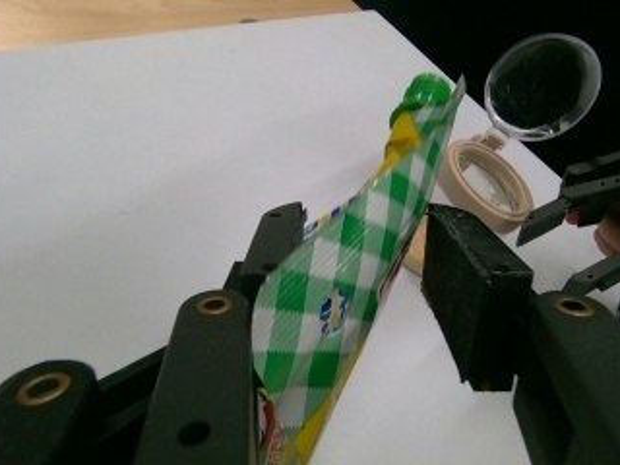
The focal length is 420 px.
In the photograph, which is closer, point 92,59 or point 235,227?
point 235,227

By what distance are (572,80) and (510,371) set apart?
1.028 feet

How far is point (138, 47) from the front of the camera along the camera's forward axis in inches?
14.77

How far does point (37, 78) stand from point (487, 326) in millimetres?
354

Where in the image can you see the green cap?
(421, 93)

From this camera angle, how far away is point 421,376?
0.981 feet

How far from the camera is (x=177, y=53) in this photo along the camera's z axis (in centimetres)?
39.3

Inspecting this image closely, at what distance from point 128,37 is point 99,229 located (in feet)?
0.684

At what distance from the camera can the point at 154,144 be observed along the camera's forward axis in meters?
0.320

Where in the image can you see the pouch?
[349, 262]

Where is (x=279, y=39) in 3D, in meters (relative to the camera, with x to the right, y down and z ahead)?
(-0.034, -0.220, 0.479)

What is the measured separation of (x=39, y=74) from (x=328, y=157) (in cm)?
23.5

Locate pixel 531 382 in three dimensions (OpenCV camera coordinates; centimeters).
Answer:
(3.8, 2.6, 7.1)

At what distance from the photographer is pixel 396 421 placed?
27.1cm

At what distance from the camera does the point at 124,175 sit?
0.294 meters

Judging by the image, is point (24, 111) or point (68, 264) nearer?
point (68, 264)

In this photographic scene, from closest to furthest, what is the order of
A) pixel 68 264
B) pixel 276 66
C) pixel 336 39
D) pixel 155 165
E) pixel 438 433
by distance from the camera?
pixel 68 264, pixel 438 433, pixel 155 165, pixel 276 66, pixel 336 39

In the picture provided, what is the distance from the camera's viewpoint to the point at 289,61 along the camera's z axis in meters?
0.461

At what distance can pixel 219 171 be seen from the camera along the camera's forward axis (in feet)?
1.085
